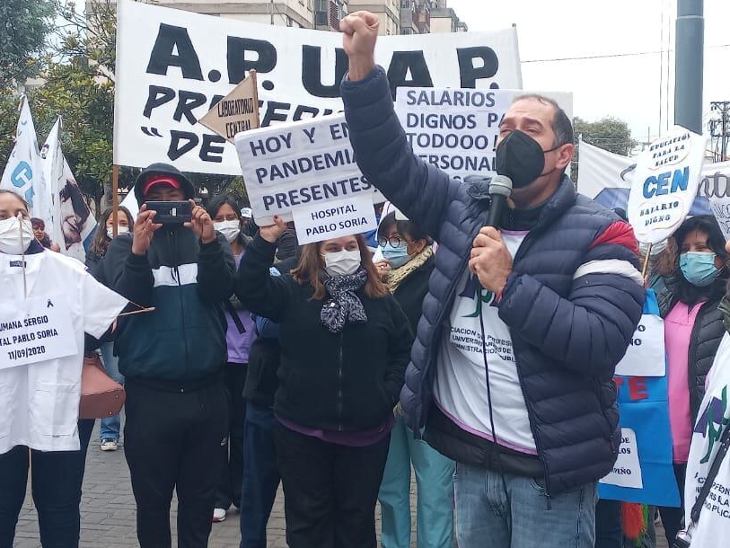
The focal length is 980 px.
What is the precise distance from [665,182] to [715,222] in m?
0.64

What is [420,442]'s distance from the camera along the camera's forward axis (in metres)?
5.45

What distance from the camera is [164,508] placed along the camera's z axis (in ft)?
16.4

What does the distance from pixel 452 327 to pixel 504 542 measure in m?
0.68

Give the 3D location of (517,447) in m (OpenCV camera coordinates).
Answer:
(0.45, 0.51, 2.85)

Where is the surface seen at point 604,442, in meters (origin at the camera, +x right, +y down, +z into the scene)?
(0.72, 0.51, 2.88)

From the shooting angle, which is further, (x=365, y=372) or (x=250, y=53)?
(x=250, y=53)

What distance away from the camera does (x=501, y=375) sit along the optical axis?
2.90m

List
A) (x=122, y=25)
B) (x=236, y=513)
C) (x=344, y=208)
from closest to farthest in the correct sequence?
1. (x=344, y=208)
2. (x=122, y=25)
3. (x=236, y=513)

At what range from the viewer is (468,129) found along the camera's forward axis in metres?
5.64

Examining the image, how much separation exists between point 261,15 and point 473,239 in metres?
51.8

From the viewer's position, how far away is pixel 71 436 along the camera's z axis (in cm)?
466

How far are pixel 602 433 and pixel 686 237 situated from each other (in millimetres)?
2399

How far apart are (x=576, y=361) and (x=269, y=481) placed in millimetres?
3203

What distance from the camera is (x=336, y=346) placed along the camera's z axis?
15.8ft

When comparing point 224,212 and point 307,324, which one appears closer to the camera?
point 307,324

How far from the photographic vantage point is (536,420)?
281 centimetres

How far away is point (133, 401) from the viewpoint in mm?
4901

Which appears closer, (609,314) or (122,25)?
(609,314)

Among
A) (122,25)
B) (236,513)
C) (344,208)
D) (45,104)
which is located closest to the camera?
(344,208)

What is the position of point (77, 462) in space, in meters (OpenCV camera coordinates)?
(-1.38, 0.91, 4.86)

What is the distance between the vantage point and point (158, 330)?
16.0 feet

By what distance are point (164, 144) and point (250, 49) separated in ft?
2.87
